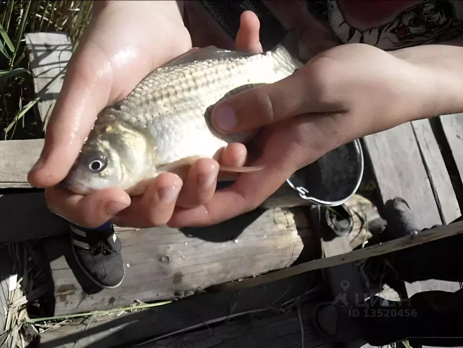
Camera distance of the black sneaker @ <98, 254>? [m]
~1.47 m
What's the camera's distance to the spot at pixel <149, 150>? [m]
~1.27 m
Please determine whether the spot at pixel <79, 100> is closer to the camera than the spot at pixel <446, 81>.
yes
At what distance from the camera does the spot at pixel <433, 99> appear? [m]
~1.39 m
